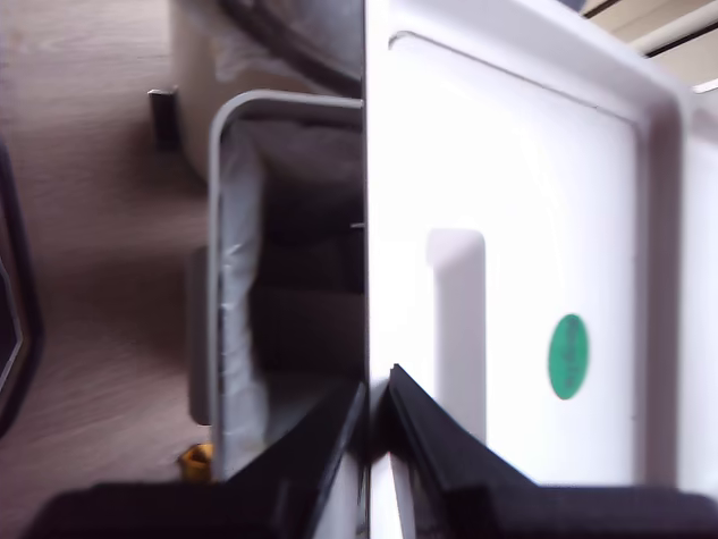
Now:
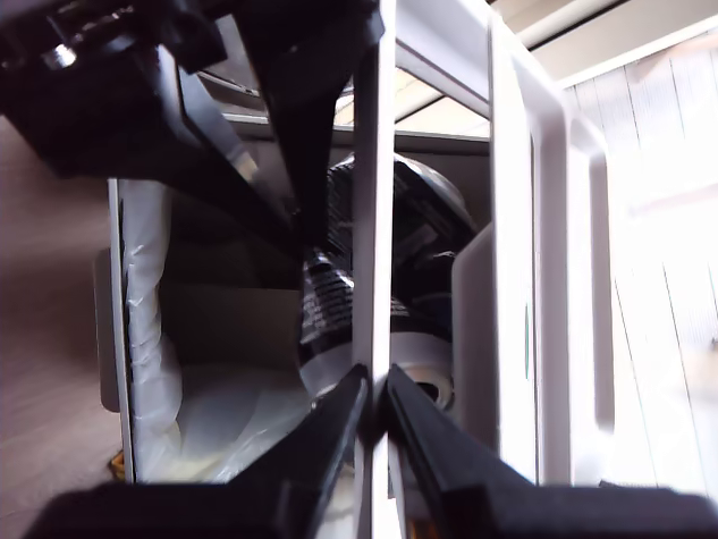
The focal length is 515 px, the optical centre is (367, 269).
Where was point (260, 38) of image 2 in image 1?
moved
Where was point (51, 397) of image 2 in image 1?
[130, 387]
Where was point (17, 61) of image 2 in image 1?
moved
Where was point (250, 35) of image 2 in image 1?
moved
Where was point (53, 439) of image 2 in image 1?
[129, 429]
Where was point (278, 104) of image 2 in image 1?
moved
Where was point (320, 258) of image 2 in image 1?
moved
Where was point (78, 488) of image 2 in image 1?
[148, 480]
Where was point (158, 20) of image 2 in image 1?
moved
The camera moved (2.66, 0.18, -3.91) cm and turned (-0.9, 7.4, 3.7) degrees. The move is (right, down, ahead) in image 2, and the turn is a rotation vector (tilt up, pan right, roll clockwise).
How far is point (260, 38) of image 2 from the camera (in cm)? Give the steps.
Match in image 1: it moved, so can't triangulate
Depth by eye ≈ 11.6 cm
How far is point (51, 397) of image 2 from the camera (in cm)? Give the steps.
Match in image 1: (130, 387)
Lens distortion: small
Without the rotation = (130, 387) rotated by (0.9, -7.4, -3.7) degrees = (54, 405)
Shift in y = 405 - 397 = 8 px, too small to triangulate
Depth by eye ≈ 82.4 cm
